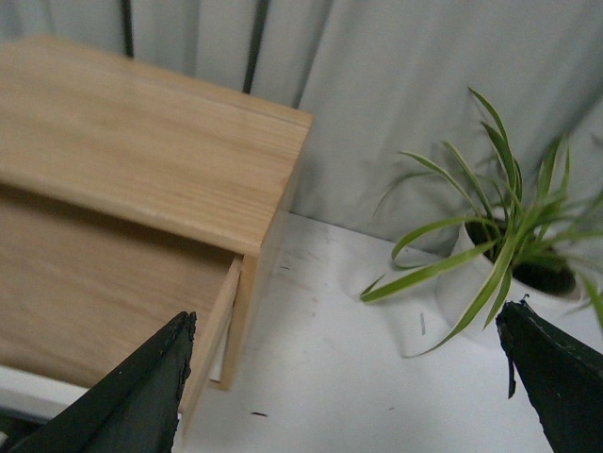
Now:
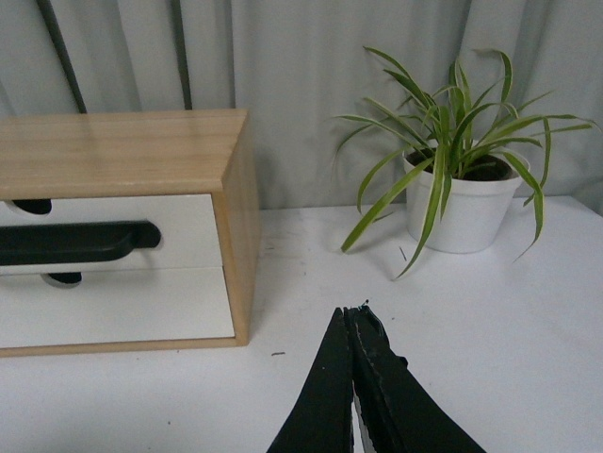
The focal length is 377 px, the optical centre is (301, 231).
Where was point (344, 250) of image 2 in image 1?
[363, 299]
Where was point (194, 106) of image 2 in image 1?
[254, 86]
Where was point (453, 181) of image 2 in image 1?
[512, 283]
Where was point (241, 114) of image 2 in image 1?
[304, 124]
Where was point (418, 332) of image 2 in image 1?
[414, 436]
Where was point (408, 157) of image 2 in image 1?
[467, 225]
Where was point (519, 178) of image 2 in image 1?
[582, 302]
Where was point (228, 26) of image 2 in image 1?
[323, 12]
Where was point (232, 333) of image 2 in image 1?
[217, 378]
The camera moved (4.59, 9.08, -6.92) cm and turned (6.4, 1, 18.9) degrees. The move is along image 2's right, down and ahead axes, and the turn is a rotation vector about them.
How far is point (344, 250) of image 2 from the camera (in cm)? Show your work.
Match in image 1: (363, 299)
Lens distortion: small
Without the rotation = (363, 299) rotated by (-6.4, -1, -18.9) degrees = (384, 319)
Shift in y = 319 - 250 = 69 px
Pixels from centre = 319 - 231 = 88 px
Depth = (focal length · move down - pixels from centre · move ahead) / shift = (377 · 9.08 - 88 · (-6.92)) / 69 = (3423.16 - (-608.96)) / 69 = 4032.12 / 69 = 58.4 cm
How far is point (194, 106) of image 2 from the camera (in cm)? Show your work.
Match in image 1: (254, 86)
Lens distortion: small
Without the rotation = (254, 86) rotated by (-6.4, -1, -18.9) degrees = (213, 155)
Shift in y = 155 - 106 = 49 px
Pixels from centre = 155 - 231 = -76 px
Depth = (focal length · move down - pixels from centre · move ahead) / shift = (377 · 9.08 - (-76) · (-6.92)) / 49 = (3423.16 - 525.92) / 49 = 2897.24 / 49 = 59.1 cm
